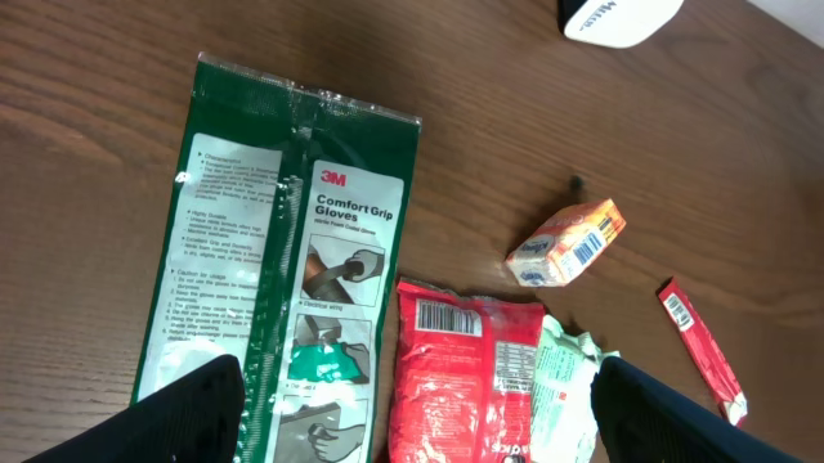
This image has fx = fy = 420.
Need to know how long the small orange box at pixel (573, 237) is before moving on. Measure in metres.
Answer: My estimate is 0.086 m.
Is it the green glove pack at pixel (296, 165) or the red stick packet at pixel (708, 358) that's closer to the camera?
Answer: That would be the green glove pack.
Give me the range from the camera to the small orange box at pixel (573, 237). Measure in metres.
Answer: 0.280 m or so.
